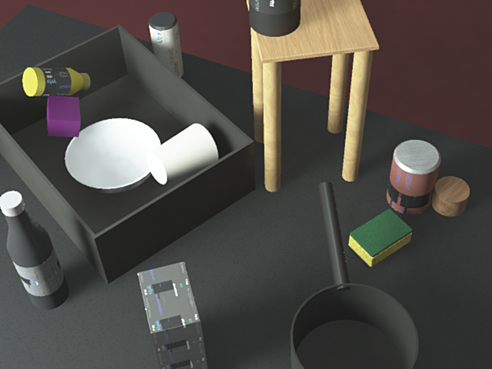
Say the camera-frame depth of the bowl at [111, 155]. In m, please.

1.36 m

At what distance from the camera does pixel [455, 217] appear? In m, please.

1.25 m

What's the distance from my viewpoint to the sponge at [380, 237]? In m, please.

1.19 m

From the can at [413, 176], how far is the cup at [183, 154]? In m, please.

0.37 m

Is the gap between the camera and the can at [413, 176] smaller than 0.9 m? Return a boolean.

false

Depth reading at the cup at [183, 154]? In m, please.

1.23 m

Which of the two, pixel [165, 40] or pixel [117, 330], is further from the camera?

pixel [165, 40]

